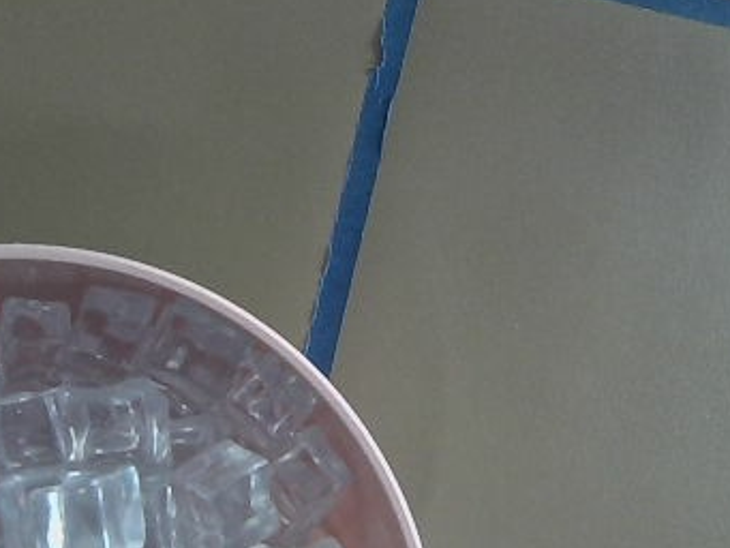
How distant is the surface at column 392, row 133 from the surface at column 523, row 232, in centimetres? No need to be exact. approx. 6 centimetres
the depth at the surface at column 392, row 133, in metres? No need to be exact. approx. 0.33 metres
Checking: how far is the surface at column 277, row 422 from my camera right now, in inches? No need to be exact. approx. 11 inches
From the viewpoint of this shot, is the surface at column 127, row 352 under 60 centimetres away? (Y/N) Y
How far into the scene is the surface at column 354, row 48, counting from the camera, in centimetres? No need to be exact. approx. 33 centimetres
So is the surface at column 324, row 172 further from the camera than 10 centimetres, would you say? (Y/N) Y
